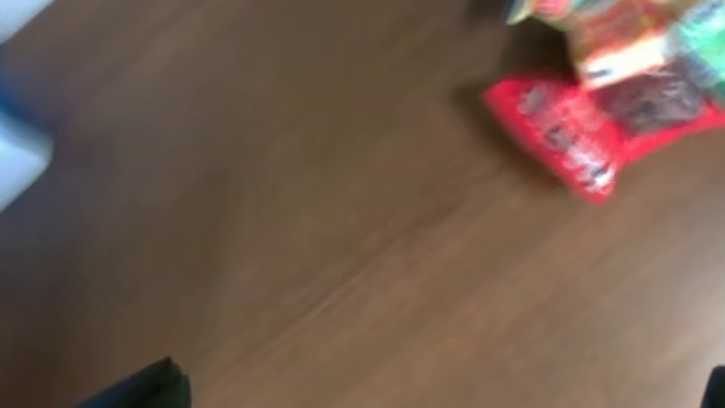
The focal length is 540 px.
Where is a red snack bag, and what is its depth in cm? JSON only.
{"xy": [552, 116], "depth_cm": 38.9}
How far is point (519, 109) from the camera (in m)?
0.397
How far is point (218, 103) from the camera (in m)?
0.484
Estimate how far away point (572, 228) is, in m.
0.418
